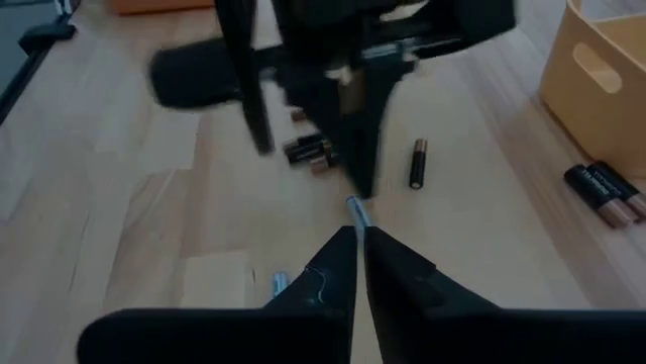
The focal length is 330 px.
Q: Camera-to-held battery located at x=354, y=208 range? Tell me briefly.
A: Roughly 23.8 centimetres from the viewpoint.
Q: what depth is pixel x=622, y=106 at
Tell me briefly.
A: 20.9 centimetres from the camera.
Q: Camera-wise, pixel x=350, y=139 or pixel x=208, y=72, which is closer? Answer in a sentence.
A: The nearer one is pixel x=208, y=72.
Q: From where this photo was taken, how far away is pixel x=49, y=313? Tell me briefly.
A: Estimated at 20.7 centimetres.
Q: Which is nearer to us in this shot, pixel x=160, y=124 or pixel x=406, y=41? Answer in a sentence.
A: That's pixel x=406, y=41.
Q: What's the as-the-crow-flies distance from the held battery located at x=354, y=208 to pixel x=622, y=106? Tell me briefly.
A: 18.4 centimetres
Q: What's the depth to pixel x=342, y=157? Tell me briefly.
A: Somewhere near 18.6 centimetres.
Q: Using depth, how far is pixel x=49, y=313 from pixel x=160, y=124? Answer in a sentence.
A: I'd say 16.8 centimetres.
